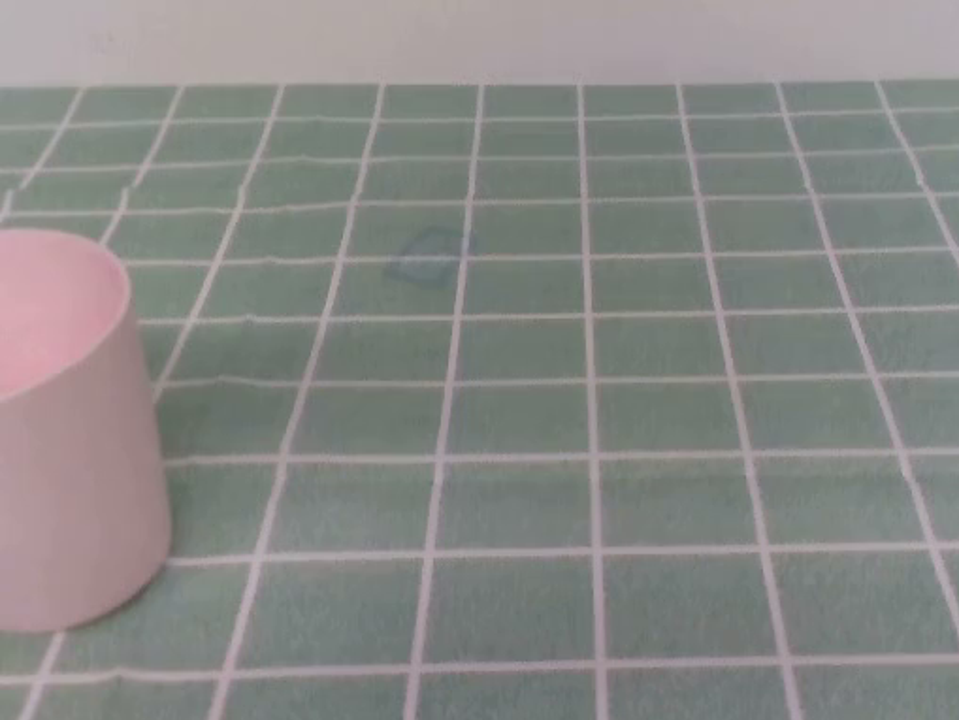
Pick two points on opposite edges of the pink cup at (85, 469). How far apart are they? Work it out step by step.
Physical size ~ 10.4 cm
Edges: (85, 240), (85, 621)
Size in the image = 621 - 240 = 381 px
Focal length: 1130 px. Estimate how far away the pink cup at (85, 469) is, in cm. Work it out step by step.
Distance = focal length * physical size / size in the image = 1130 * 10.4 / 381 = 30.8 cm
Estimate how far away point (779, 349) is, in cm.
42.7
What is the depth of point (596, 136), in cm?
56.1
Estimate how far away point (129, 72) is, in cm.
59.9
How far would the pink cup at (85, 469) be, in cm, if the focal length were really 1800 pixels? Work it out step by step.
Distance = focal length * physical size / size in the image = 1800 * 10.4 / 381 = 49.1 cm
